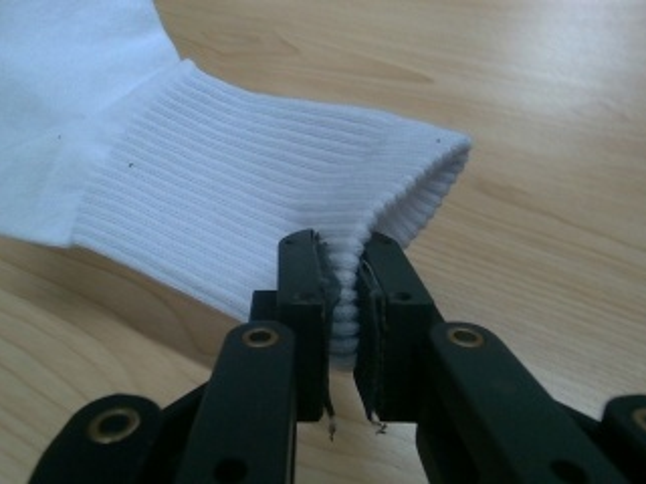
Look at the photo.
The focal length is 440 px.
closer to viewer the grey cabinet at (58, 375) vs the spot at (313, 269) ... can't see any grey cabinet
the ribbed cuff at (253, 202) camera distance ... 11 centimeters
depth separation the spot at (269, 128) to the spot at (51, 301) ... 5 centimeters
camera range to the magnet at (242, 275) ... magnet not found
